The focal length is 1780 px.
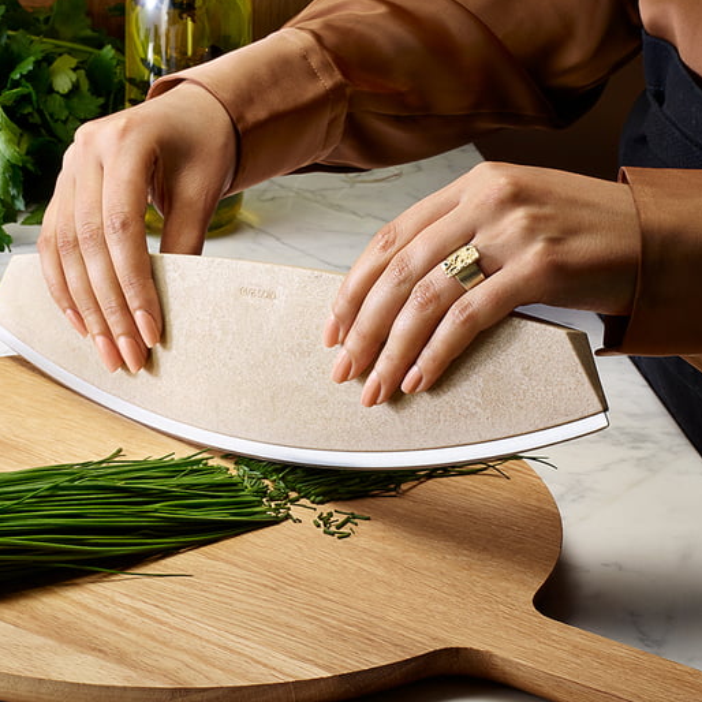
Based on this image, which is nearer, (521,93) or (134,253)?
(134,253)

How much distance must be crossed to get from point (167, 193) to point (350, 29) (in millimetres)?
242

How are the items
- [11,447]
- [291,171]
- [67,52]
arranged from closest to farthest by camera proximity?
[11,447] < [291,171] < [67,52]

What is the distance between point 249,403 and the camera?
1110 millimetres

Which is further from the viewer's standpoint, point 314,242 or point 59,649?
point 314,242

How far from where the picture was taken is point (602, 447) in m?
1.29

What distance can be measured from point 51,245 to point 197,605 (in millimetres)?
333

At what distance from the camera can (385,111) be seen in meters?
1.46

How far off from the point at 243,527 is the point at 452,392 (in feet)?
0.48

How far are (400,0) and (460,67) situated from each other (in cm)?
7

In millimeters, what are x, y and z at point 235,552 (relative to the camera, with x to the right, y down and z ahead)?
(-67, 117, 1031)

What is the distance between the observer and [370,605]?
980 mm

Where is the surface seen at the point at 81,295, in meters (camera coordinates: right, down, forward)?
(-0.18, -0.04, 1.18)

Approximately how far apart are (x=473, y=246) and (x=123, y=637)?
0.32 m

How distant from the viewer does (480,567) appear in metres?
1.03

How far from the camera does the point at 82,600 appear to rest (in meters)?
0.96

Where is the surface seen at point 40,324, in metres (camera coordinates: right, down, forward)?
(-0.21, -0.02, 1.22)

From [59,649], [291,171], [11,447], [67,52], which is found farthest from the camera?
[67,52]

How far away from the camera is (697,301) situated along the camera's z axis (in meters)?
1.08

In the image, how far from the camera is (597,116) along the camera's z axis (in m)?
2.14

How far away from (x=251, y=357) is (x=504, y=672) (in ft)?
0.89

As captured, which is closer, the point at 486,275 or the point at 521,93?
the point at 486,275

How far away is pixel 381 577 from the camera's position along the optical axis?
1.01 m
